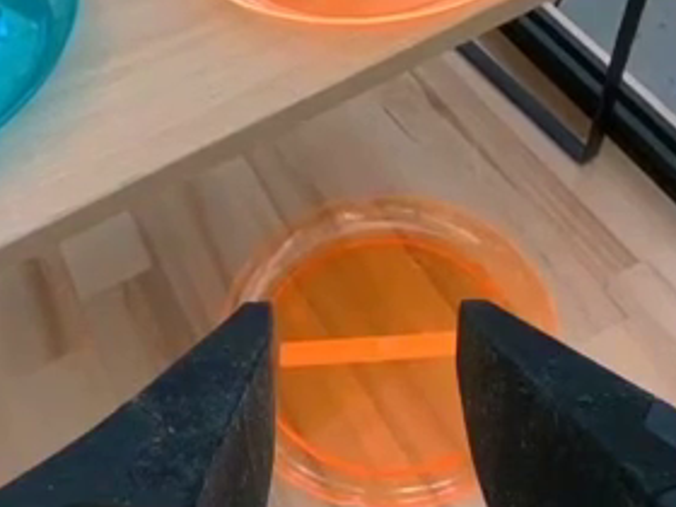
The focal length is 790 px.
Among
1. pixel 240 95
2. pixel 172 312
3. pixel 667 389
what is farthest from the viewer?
pixel 172 312

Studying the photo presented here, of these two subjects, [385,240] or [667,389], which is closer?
[667,389]

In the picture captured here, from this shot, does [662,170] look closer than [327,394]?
No

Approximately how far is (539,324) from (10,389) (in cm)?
25.4

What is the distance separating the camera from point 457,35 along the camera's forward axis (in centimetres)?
29.0

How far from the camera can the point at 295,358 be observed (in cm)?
37.6

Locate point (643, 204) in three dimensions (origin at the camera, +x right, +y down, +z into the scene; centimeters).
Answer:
(15.7, -2.6, 41.1)

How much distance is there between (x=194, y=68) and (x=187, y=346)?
15.2 cm

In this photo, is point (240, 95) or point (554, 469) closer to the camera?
point (554, 469)

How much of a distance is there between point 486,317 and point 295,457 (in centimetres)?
26.5

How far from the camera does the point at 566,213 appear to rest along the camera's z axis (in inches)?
16.17

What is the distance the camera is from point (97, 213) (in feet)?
0.855

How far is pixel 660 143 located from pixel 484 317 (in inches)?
13.67

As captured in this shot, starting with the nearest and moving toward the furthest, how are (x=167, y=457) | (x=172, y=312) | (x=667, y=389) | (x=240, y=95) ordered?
1. (x=167, y=457)
2. (x=240, y=95)
3. (x=667, y=389)
4. (x=172, y=312)

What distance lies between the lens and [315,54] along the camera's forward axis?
284 mm

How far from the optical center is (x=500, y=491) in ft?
0.307

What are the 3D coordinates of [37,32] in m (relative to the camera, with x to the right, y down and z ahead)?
(-0.118, -0.086, 0.297)

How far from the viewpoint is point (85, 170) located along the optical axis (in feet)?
0.858

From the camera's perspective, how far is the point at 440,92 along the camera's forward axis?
46.1 cm

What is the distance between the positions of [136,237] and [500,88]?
0.740 feet

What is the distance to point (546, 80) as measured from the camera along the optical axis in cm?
45.8

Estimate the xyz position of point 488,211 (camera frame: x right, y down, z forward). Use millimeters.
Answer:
(78, -23, 415)

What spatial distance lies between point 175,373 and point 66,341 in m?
0.330
